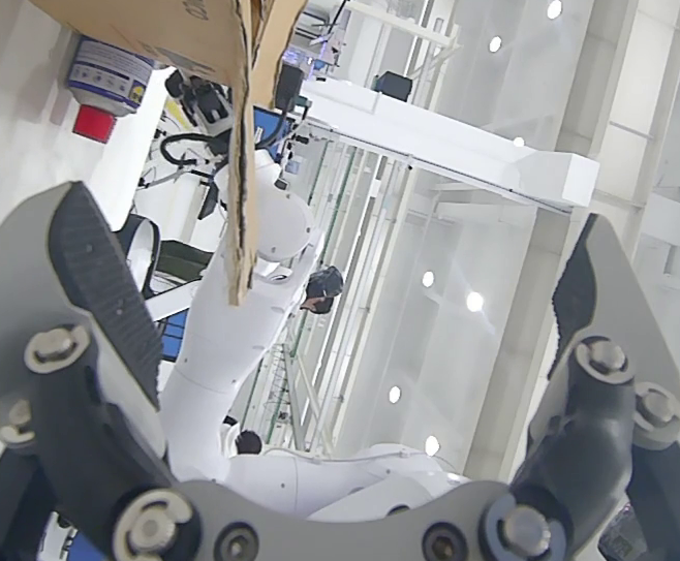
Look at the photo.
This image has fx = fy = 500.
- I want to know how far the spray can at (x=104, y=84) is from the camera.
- 0.4 meters.
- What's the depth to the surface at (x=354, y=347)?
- 7.3 meters.
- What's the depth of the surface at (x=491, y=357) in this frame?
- 6.1 meters.
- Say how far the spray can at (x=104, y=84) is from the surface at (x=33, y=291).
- 0.4 meters.
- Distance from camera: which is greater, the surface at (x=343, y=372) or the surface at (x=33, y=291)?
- The surface at (x=343, y=372).
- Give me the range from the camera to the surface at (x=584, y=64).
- 5.4 meters.
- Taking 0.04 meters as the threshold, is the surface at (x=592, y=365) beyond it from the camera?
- Yes.
